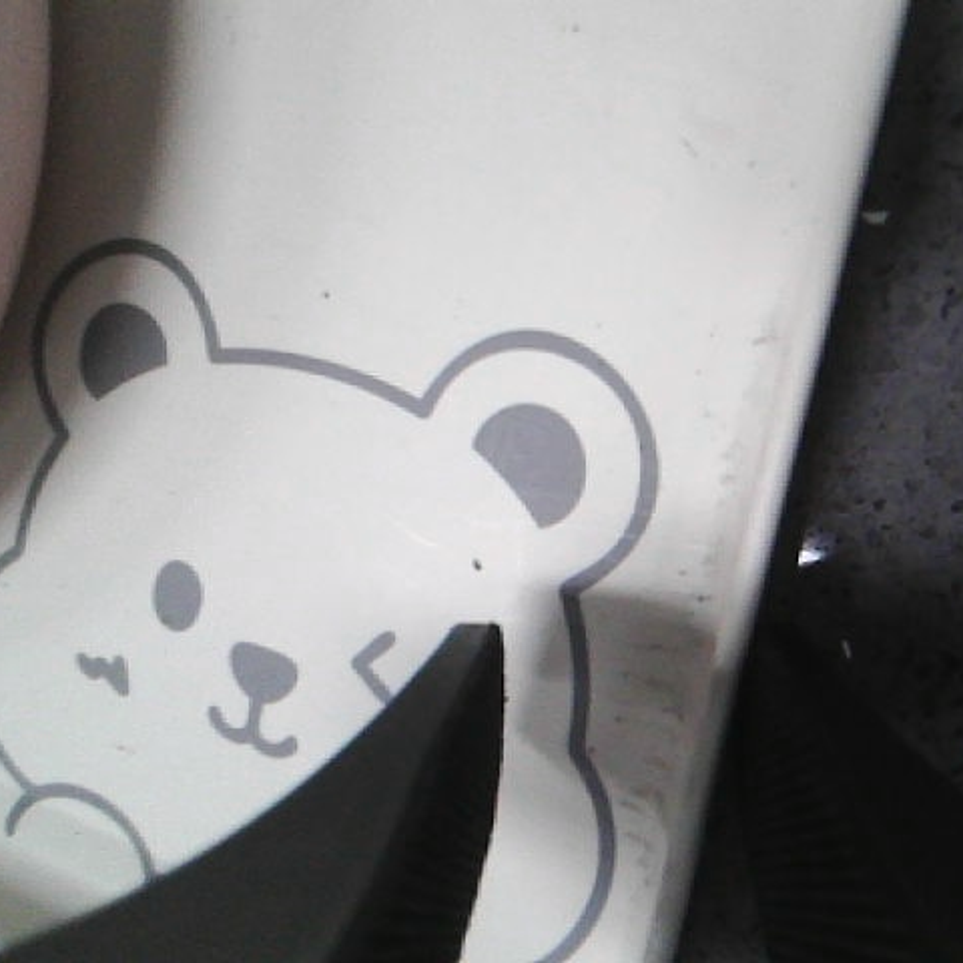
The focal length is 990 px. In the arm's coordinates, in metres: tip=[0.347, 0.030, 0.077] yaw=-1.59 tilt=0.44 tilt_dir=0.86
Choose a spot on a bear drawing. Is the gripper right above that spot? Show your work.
Bear drawing: at (249, 562)
Where the gripper would land: (649, 680)
Gap right in the picture ≈ -0.061 m
Gap up in the picture ≈ 0.010 m
Picture right, in the arm's axes = (cos(yaw), sin(yaw)) = (cos(-1.59), sin(-1.59)) = (-0.019, -1.000)
Picture up, in the arm's axes = (-sin(yaw), cos(yaw)) = (1.000, -0.019)
Move = gap right × picture right + gap up × picture up = -0.061 × (-0.019, -1.000) + 0.010 × (1.000, -0.019) = (0.011, 0.061) m
New position = tip + move = (0.347, 0.030) + (0.011, 0.061) = (0.358, 0.091) m
Length of the move = √(0.011² + 0.061²) = 0.062 m
Lined up (within 0.02 m)? 0.062 ≥ 0.02, so no
